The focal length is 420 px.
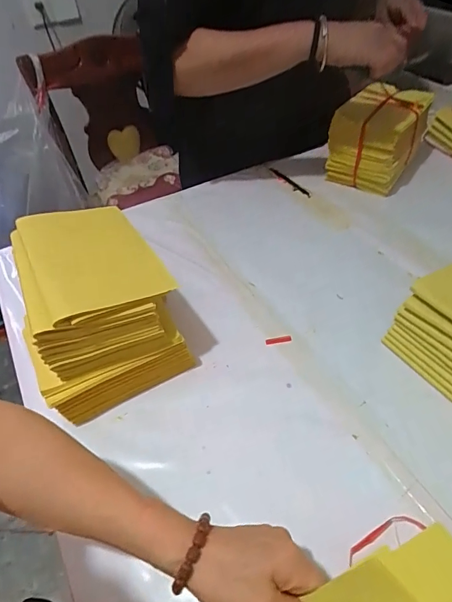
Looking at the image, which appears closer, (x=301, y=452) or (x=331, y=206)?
(x=301, y=452)

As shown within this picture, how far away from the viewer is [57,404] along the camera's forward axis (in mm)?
443

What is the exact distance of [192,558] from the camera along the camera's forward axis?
0.275m

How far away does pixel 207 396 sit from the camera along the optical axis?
19.52 inches

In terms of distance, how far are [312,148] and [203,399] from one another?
607mm

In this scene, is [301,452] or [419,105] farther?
[419,105]

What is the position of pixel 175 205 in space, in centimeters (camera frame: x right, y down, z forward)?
(-9.0, -17.2, 75.0)

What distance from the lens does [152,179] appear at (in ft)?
4.159

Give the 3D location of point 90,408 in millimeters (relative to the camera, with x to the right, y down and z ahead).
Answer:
(-152, 121, 471)

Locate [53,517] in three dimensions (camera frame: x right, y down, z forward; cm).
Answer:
(-12.0, 15.1, 29.4)

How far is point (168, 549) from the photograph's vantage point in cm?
27.8

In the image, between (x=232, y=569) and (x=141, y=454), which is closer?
(x=232, y=569)

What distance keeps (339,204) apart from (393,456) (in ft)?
1.514

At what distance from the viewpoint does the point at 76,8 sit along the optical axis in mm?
1376

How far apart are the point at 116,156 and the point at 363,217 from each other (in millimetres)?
997

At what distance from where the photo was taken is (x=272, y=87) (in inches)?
25.95

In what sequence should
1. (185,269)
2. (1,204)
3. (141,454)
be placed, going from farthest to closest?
1. (1,204)
2. (185,269)
3. (141,454)

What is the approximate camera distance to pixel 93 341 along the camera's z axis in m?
0.420

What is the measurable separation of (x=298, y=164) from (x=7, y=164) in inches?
33.13

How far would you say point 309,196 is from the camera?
0.773m

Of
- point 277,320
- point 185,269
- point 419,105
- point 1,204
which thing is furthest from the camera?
point 1,204

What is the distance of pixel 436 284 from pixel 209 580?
1.203 ft

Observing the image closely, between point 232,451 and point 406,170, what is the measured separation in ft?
2.112
